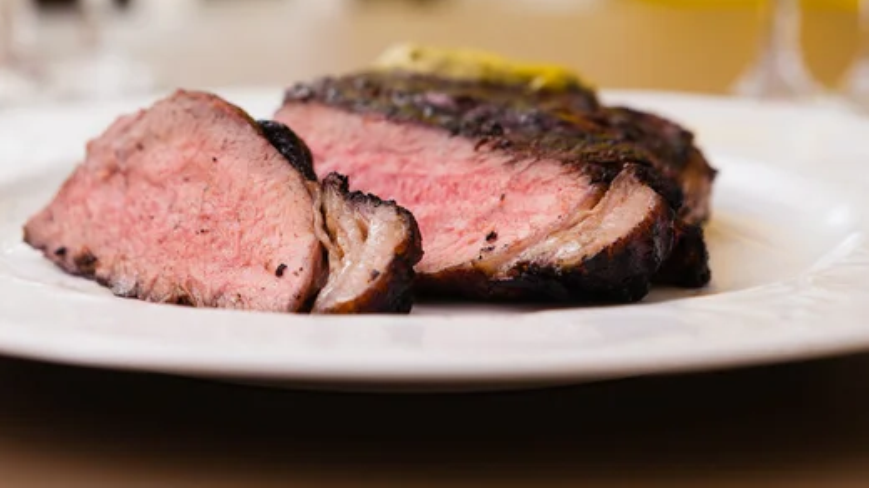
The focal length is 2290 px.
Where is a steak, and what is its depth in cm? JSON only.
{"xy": [503, 181], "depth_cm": 65.6}
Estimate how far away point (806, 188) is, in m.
0.756
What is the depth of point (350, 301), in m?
0.575
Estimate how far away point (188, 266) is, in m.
0.625
